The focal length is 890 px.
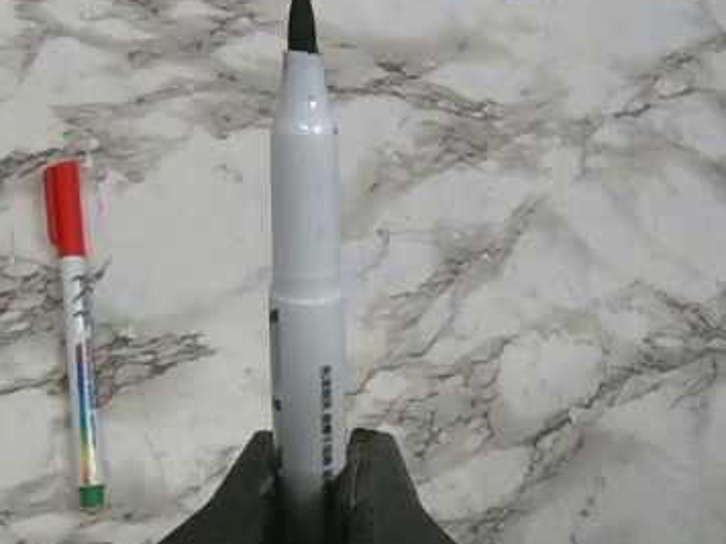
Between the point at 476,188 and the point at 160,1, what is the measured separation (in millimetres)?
179

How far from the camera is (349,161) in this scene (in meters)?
0.435

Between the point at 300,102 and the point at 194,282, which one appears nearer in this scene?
the point at 300,102

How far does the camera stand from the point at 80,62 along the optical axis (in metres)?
0.394

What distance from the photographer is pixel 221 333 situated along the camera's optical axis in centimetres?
38.4

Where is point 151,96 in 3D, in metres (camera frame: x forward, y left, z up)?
(0.403, 0.095, 0.078)

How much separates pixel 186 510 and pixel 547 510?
0.582ft

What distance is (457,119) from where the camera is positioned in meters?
0.471

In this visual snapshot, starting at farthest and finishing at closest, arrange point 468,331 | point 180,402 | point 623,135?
point 623,135, point 468,331, point 180,402

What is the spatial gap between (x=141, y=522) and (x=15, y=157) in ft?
0.521

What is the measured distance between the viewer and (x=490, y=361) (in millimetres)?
436

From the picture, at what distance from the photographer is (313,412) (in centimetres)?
11.8

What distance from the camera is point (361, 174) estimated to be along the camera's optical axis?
1.431 ft

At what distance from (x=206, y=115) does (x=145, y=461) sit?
16.0cm

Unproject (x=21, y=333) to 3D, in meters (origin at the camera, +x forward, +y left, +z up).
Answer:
(0.349, 0.136, -0.025)

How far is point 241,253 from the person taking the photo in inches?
15.67

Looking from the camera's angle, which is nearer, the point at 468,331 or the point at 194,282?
the point at 194,282

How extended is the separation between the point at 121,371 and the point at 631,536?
0.266 m

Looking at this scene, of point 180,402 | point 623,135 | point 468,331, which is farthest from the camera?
point 623,135

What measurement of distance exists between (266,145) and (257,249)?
2.05 inches

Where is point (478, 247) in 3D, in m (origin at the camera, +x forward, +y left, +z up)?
(0.452, -0.058, 0.012)

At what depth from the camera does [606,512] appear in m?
0.438

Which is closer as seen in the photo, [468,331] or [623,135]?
[468,331]
